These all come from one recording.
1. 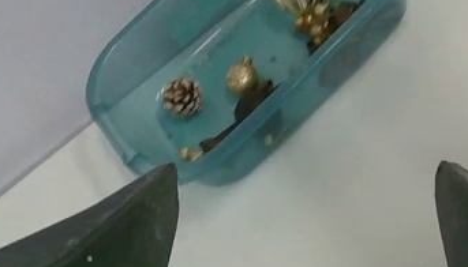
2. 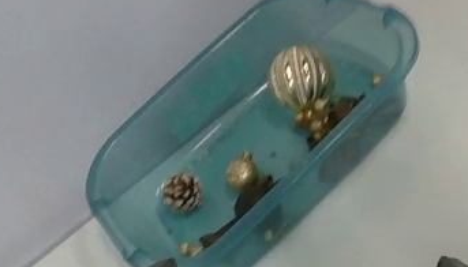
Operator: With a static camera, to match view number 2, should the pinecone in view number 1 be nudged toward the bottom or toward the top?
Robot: toward the bottom
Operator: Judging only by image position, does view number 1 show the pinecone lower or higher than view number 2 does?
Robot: higher
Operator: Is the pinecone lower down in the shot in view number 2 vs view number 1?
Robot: yes
